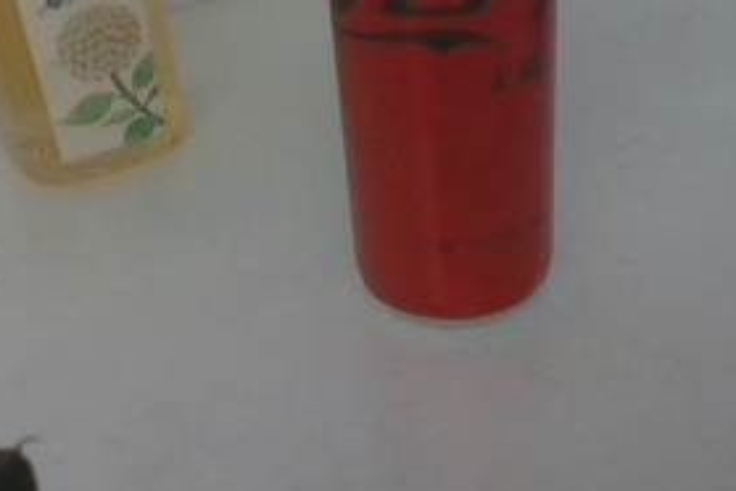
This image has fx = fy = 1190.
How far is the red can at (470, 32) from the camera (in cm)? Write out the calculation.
Actual span ≈ 5.4 cm
Opposite edges: (333, 32), (555, 32)
Apparent span = 555 - 333 = 222 px
Distance = focal length · actual span / apparent span = 1190 · 5.4 / 222 = 28.9 cm
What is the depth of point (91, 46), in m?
0.384
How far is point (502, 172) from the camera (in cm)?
30.1
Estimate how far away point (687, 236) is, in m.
0.370
